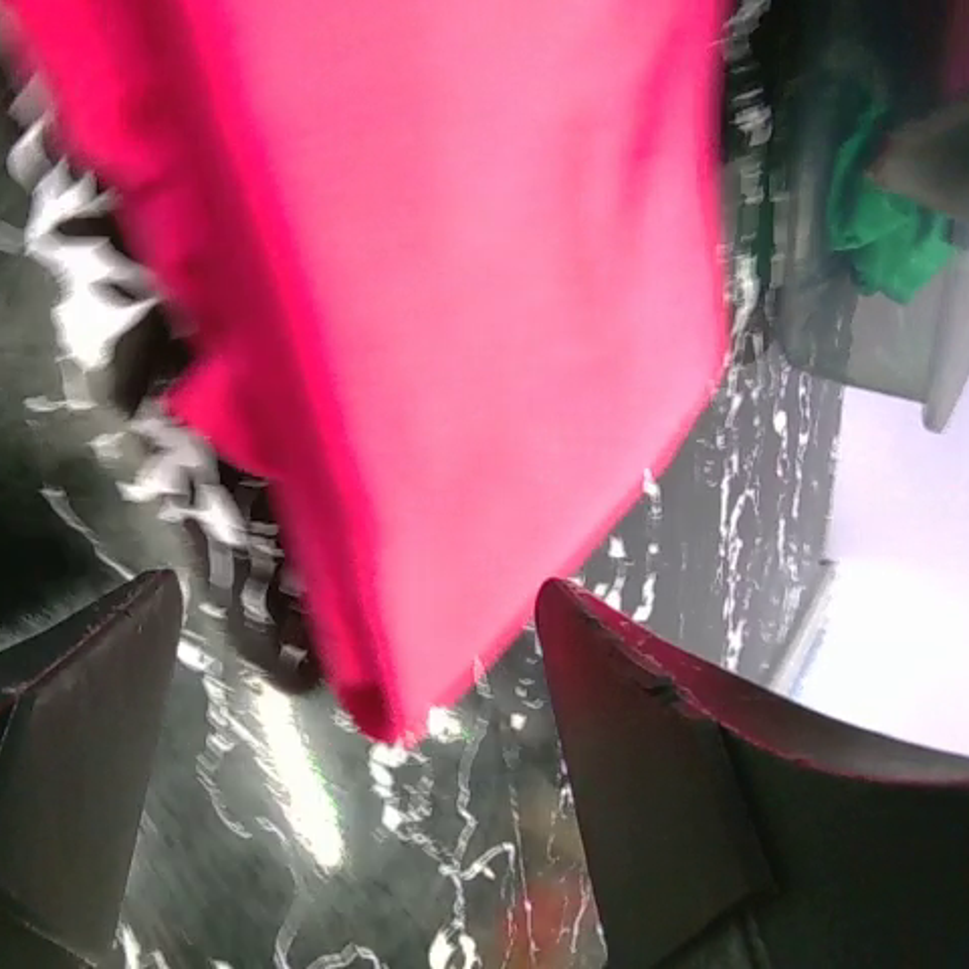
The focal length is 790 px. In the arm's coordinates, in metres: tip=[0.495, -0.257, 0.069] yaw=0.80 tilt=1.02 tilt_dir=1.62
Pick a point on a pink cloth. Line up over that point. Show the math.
Pink cloth: pixel (426, 221)
Spot straight below the gripper: (225, 554)
Error right in the picture: about 0.028 m
Error up in the picture: about 0.072 m
Picture right, in the arm's axes = (cos(yaw), sin(yaw)) = (cos(0.80), sin(0.80)) = (0.697, 0.717)
Picture up, in the arm's axes = (-sin(yaw), cos(yaw)) = (-0.717, 0.697)
Move = error right * picture right + error up * picture up = 0.028 * (0.697, 0.717) + 0.072 * (-0.717, 0.697) = (-0.032, 0.070) m
Goal = tip + move = (0.495, -0.257) + (-0.032, 0.070) = (0.463, -0.187) m
Length of the move = sqrt((-0.032)^2 + 0.070^2) = 0.077 m
Already lined up (within 0.02 m)? 0.077 >= 0.02, so no
